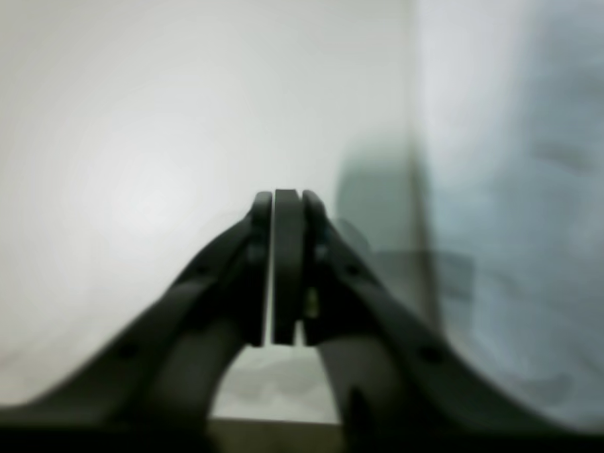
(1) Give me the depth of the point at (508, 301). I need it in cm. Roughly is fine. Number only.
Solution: 17
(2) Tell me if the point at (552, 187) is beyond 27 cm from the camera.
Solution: No.
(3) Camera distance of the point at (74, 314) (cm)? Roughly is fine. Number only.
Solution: 18
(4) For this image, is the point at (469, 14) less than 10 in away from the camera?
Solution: Yes.
